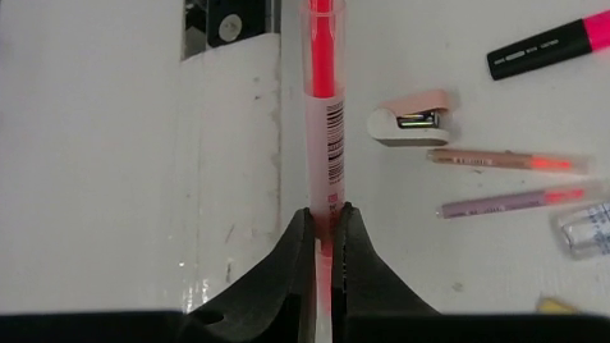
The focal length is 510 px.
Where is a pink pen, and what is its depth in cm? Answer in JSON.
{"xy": [581, 191], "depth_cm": 35.5}
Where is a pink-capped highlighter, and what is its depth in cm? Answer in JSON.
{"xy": [586, 36], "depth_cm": 36.3}
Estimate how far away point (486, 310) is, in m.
0.369
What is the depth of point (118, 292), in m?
0.536
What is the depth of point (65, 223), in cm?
59.9
